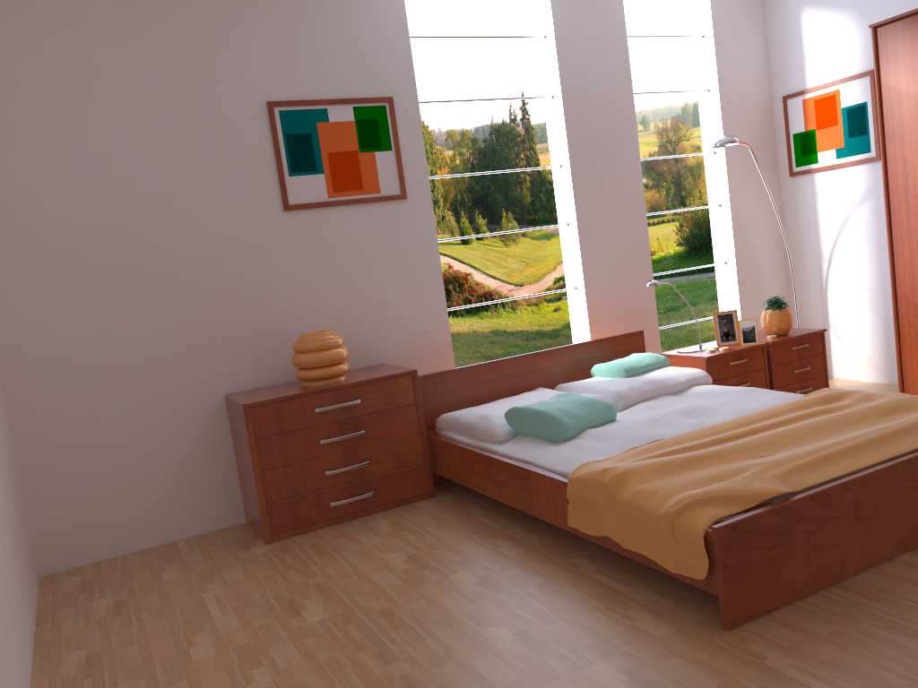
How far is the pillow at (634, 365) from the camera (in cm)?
416.9
